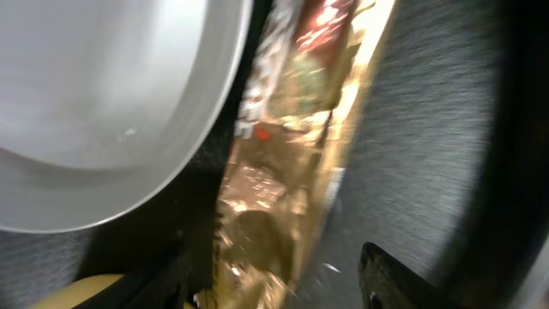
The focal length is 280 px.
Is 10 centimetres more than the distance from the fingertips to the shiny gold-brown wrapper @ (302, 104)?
yes

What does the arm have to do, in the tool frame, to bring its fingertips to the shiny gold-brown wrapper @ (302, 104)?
right by 1.0 centimetres; up by 4.9 centimetres; forward by 1.5 centimetres

